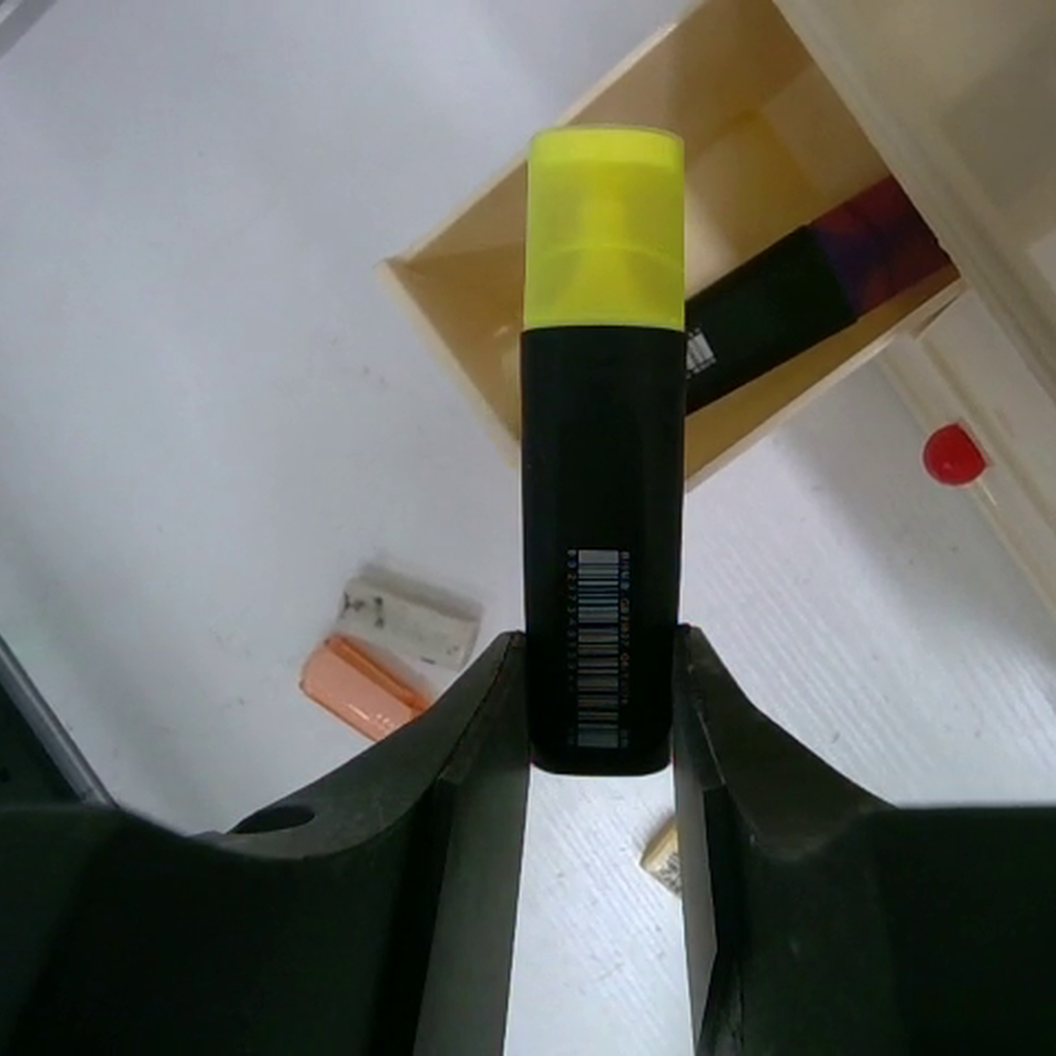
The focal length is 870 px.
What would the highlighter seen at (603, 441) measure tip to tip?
I'd guess 0.10 m.
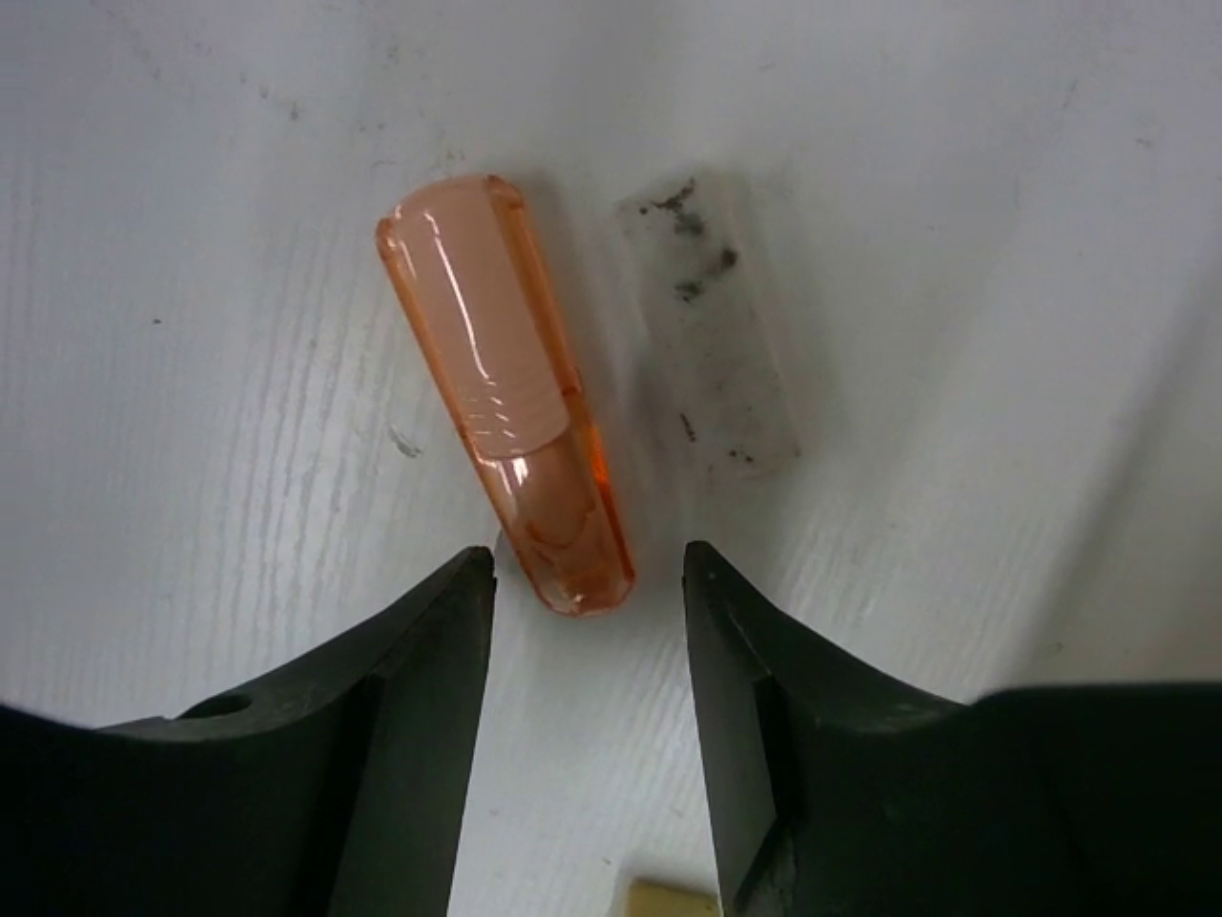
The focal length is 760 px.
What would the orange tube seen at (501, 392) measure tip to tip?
I'd guess 0.08 m.
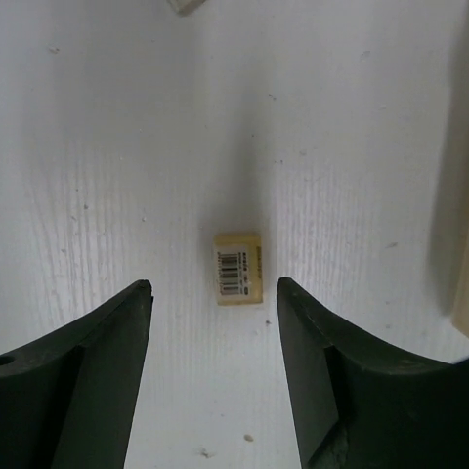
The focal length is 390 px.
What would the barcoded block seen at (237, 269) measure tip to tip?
I'd guess 0.03 m.
